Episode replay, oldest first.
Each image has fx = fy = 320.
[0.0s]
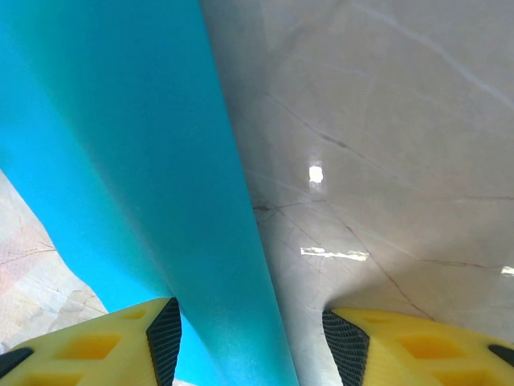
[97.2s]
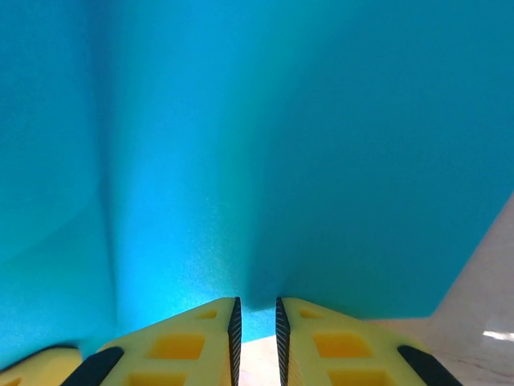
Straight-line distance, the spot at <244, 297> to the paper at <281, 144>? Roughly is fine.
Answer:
5 centimeters
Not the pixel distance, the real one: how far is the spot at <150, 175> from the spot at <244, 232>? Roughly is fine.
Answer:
3 centimeters
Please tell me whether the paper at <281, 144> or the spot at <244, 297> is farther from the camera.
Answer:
the spot at <244, 297>
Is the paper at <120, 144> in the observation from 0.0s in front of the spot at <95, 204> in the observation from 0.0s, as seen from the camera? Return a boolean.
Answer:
true
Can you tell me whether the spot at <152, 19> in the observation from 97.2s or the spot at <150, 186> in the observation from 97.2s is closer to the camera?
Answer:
the spot at <152, 19> in the observation from 97.2s
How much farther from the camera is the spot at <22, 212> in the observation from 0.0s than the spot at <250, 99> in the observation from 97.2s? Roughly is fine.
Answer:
4 centimeters
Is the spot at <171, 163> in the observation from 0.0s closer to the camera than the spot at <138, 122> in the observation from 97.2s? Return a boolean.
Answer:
true
